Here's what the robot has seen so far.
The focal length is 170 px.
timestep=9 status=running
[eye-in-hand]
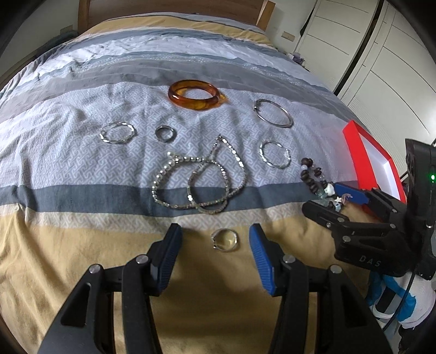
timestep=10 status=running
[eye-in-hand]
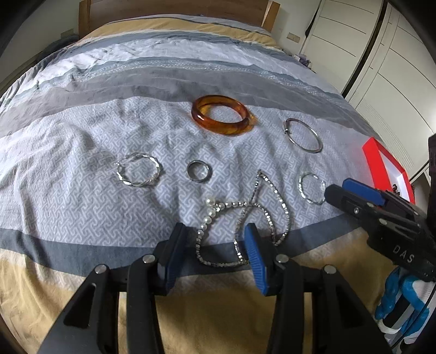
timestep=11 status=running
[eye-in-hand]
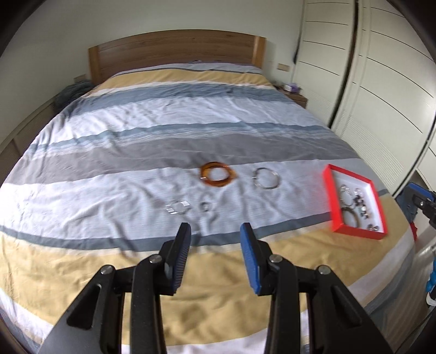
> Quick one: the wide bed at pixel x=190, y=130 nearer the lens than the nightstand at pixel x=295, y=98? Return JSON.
{"estimate": true}
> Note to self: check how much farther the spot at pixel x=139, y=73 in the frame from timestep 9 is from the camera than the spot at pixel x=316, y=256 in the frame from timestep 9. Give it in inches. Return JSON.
{"estimate_in": 3.7}
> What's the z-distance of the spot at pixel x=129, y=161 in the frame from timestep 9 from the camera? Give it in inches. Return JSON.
{"estimate_in": 5.3}
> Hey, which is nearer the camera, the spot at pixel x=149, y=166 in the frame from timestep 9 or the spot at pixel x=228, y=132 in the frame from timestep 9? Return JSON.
{"estimate": "spot at pixel x=149, y=166 in the frame from timestep 9"}
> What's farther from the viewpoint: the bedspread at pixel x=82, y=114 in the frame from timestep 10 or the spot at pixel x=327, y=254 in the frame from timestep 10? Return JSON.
{"estimate": "bedspread at pixel x=82, y=114 in the frame from timestep 10"}
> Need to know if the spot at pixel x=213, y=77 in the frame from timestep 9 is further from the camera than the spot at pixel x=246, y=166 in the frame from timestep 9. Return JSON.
{"estimate": true}
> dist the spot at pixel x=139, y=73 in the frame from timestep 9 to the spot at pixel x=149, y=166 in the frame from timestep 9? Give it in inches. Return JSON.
{"estimate_in": 8.1}
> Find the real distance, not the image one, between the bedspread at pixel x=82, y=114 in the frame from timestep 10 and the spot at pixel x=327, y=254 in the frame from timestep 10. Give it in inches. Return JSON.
{"estimate_in": 12.9}
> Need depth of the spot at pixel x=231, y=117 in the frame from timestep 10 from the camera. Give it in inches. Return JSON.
{"estimate_in": 8.0}
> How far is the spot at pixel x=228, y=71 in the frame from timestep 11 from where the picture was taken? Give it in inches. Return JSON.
{"estimate_in": 48.0}
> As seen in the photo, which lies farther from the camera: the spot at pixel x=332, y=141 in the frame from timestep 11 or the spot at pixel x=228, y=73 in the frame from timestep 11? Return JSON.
{"estimate": "spot at pixel x=228, y=73 in the frame from timestep 11"}
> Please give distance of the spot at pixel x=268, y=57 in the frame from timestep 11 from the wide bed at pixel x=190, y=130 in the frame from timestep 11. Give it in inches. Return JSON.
{"estimate_in": 68.1}
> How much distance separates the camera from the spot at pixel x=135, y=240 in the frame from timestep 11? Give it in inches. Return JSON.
{"estimate_in": 10.4}
